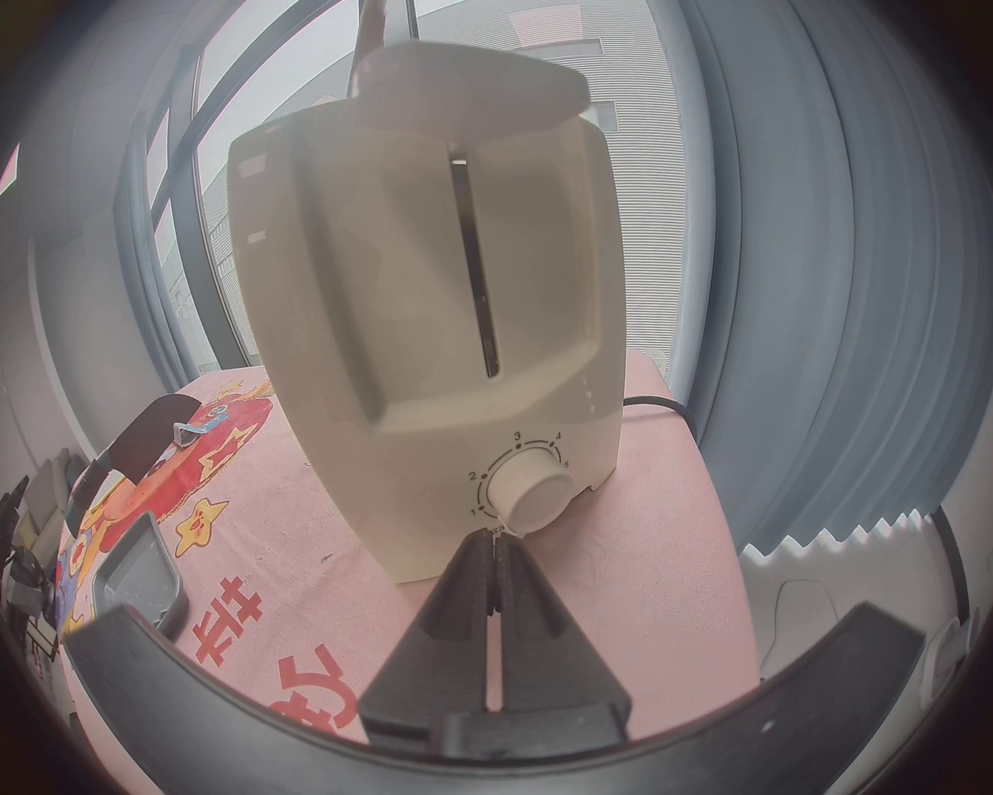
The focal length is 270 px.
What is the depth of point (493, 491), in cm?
8.7
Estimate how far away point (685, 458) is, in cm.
14.0
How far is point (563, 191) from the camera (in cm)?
6.7
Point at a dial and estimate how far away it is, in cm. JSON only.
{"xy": [528, 490], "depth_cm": 8.1}
